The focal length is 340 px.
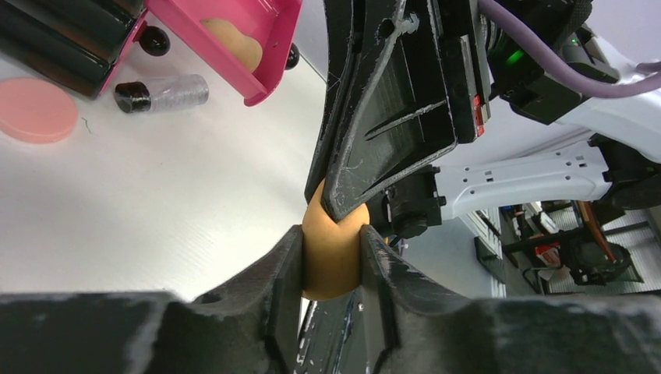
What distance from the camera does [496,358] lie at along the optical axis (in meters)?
0.031

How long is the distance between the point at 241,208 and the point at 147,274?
127 millimetres

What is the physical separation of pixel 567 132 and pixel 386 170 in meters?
0.708

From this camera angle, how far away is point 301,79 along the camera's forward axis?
587mm

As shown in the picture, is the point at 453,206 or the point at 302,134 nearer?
the point at 453,206

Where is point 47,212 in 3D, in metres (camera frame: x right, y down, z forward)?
(-0.234, 0.019, 0.270)

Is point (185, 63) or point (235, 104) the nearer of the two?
point (185, 63)

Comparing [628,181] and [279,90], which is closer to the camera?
[628,181]

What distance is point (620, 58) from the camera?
0.887 feet

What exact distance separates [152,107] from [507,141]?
68.9 centimetres

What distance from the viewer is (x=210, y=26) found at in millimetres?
274

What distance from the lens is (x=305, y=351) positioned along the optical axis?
395mm

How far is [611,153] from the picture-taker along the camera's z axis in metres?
0.391

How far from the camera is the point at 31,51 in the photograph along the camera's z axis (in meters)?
0.270

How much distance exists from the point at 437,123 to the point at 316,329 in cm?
33.3

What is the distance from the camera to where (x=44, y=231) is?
264mm

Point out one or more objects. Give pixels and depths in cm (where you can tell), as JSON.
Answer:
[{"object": "clear black-capped vial", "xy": [164, 93]}, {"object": "tan egg-shaped sponge", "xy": [331, 261], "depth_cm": 12.4}]

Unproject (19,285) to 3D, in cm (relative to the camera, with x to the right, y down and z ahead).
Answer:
(-23.1, 7.1, 24.4)
